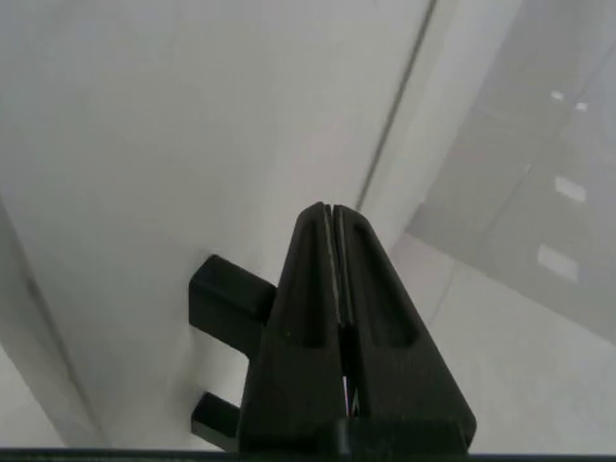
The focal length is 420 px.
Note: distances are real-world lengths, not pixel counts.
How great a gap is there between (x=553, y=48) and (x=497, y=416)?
727 millimetres

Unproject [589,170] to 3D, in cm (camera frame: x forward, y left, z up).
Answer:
(87.9, -58.7, 12.7)

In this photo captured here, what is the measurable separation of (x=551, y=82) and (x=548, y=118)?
73 mm

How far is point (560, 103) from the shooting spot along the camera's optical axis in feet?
2.766

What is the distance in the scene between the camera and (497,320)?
1.041 metres

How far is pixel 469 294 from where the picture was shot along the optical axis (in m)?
1.089

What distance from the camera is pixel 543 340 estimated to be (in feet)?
3.339

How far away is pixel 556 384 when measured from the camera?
928 millimetres

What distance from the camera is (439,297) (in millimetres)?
1066

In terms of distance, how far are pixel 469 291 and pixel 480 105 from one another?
0.468 m

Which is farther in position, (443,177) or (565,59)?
(443,177)

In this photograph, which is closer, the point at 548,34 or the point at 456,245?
the point at 548,34

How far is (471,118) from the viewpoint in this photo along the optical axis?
95.1 centimetres

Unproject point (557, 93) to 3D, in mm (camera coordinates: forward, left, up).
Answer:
(836, -495, 274)

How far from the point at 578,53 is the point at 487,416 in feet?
2.364

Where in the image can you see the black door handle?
(227, 306)

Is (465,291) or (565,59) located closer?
(565,59)

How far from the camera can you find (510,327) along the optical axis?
1.026 metres
